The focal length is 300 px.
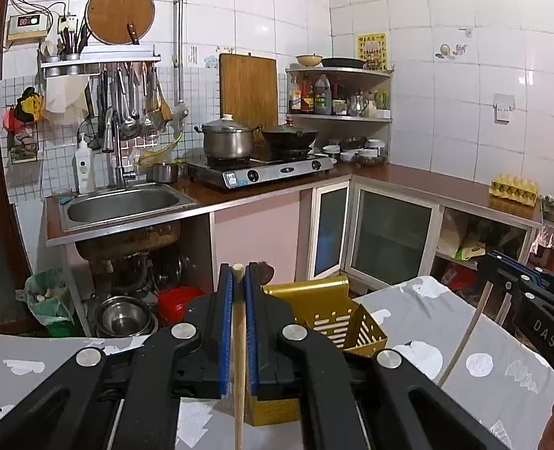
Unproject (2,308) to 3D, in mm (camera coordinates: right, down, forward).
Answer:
(-1416, 499, 1073)

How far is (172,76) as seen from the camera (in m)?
1.372

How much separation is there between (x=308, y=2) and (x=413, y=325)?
2.263m

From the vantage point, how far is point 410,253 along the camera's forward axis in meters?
1.515

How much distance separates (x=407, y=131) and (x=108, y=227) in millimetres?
1875

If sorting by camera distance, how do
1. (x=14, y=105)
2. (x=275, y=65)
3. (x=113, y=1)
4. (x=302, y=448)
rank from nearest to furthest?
1. (x=302, y=448)
2. (x=14, y=105)
3. (x=113, y=1)
4. (x=275, y=65)

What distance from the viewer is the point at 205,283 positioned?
1.290 meters

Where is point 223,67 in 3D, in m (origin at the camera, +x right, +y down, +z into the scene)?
(-0.287, -0.893, 1.542)

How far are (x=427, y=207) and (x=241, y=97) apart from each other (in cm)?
120.3

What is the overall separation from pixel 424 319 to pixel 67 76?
1.440 meters

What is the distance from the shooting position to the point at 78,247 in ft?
3.064

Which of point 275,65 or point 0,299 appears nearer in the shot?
point 0,299

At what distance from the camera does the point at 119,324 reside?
111.9 centimetres

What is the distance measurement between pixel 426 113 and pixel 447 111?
6.15 inches

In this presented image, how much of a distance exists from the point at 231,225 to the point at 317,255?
61.7cm

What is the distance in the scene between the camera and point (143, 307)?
1.190 metres

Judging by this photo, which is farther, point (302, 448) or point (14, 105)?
point (14, 105)

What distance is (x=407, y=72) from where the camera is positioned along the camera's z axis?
1.744 m

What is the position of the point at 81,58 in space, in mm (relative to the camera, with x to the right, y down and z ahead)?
(-841, -726, 983)

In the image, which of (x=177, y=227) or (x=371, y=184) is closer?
(x=177, y=227)

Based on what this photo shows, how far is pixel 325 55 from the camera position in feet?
6.834

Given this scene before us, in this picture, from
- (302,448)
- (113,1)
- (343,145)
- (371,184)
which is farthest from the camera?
(343,145)

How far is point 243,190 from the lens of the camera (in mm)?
1266
